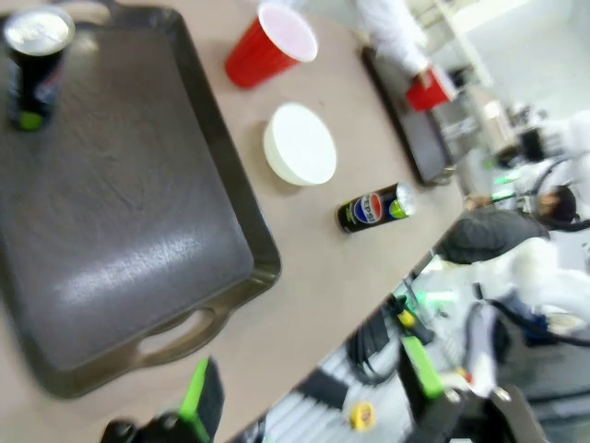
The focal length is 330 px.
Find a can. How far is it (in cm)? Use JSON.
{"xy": [390, 203], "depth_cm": 43.3}
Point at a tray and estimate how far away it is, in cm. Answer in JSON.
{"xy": [134, 230], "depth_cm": 30.1}
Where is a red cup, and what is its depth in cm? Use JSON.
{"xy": [279, 41], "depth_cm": 36.5}
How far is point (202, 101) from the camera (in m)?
0.375
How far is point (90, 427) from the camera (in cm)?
22.0
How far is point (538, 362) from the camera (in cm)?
264.9
